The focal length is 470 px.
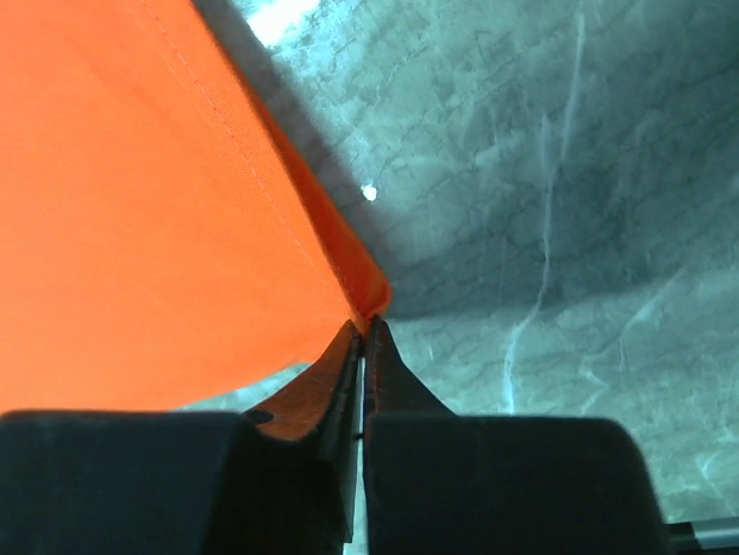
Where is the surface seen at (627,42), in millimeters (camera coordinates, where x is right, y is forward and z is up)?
(56, 99, 51)

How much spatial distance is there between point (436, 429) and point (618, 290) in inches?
4.73

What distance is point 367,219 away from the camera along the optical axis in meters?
0.137

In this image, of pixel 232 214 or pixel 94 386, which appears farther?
pixel 94 386

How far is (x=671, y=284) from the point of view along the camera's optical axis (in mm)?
128

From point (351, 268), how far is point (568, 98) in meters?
0.075

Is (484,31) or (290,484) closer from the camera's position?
(290,484)

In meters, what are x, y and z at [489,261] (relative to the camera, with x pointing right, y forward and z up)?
(0.035, 0.136, 0.005)

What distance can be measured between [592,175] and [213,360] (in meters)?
0.145

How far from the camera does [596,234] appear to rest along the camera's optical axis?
124 mm

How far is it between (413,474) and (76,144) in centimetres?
14.8

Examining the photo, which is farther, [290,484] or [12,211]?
[12,211]

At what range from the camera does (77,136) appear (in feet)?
0.447

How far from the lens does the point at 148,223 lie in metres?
0.149

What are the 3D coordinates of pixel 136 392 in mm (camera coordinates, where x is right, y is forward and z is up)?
(-100, 202, -49)

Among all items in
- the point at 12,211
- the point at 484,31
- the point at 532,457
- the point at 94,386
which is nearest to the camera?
the point at 532,457

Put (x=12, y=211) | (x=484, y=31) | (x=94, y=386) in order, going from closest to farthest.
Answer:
1. (x=484, y=31)
2. (x=12, y=211)
3. (x=94, y=386)

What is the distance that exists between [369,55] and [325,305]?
77 millimetres

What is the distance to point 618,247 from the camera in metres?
0.125

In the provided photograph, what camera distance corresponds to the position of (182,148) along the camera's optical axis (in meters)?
0.132

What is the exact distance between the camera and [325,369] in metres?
0.101

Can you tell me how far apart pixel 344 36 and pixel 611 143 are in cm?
6.9

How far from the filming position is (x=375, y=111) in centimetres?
11.9
